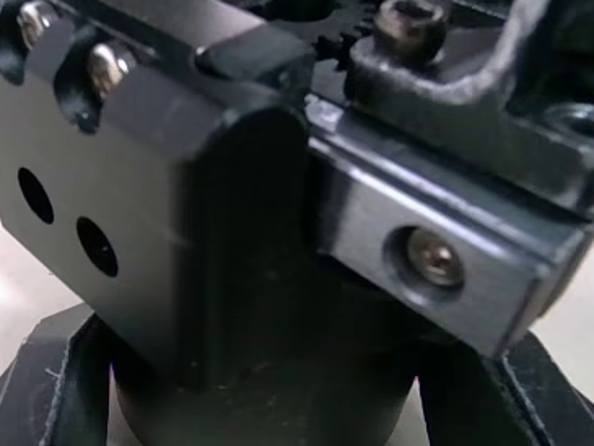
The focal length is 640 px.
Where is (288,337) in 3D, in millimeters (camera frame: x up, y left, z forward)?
(-11, 1, 63)

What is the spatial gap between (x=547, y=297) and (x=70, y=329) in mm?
51

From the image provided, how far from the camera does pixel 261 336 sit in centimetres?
6.1

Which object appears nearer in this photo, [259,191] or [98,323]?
[259,191]

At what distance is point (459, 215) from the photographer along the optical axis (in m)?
0.053

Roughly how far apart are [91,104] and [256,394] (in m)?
0.038

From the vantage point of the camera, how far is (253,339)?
0.061 meters

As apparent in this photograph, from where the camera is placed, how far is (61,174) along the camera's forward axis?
0.196ft

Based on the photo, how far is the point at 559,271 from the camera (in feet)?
0.171

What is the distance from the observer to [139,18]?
56 millimetres

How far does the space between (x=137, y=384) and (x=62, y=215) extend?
0.100ft

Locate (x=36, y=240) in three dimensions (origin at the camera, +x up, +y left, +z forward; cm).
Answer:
(-0.2, 2.8, 6.7)

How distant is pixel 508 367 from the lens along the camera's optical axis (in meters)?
0.072

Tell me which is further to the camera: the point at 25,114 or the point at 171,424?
the point at 171,424

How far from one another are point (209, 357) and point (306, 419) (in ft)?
0.084

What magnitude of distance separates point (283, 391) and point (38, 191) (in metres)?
0.036

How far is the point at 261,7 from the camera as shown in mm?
67

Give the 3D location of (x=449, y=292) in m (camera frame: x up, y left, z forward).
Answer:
(-0.006, -0.013, 0.055)

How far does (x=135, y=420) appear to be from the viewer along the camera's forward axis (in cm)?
8.1

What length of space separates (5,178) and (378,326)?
0.043m

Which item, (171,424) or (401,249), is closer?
(401,249)
